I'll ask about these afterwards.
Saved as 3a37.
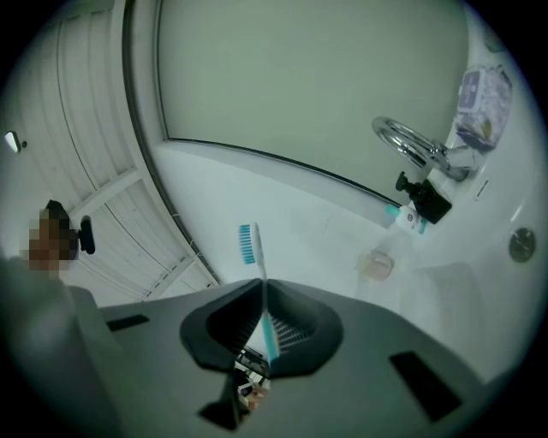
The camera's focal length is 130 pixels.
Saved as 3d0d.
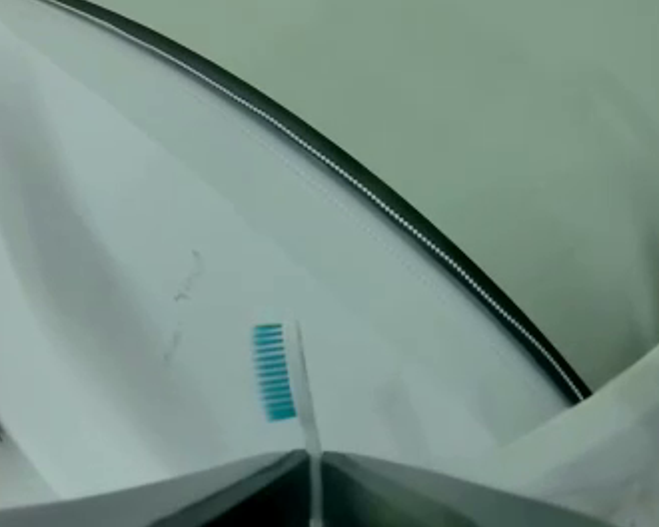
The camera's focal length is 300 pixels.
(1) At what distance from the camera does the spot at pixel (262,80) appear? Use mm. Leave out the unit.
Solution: 301
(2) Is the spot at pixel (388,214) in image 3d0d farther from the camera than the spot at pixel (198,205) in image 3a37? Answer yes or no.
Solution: no
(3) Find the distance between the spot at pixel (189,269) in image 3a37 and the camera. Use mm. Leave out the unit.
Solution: 2408
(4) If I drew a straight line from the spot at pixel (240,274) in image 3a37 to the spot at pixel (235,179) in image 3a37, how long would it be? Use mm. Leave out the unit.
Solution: 1506
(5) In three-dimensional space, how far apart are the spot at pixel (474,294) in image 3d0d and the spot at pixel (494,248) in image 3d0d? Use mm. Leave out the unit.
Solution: 51
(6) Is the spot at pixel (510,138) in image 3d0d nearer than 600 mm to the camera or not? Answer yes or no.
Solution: yes
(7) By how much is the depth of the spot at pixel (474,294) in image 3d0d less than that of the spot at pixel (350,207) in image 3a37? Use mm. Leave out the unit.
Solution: 101
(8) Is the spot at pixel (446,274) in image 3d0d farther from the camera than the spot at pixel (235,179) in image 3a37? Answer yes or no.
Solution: no
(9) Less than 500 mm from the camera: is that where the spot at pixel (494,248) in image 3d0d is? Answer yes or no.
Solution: yes
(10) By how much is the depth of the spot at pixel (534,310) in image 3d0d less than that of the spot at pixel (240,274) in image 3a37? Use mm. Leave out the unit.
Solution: 1434
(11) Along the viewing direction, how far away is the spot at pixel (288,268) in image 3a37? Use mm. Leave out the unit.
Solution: 822
